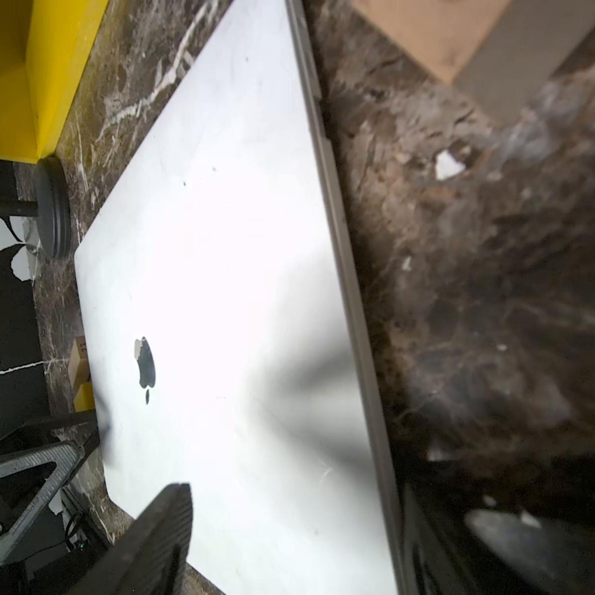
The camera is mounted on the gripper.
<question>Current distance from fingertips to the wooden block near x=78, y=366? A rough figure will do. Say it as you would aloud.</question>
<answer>thirty-four centimetres</answer>
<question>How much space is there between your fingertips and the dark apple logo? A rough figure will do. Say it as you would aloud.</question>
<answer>fifteen centimetres</answer>
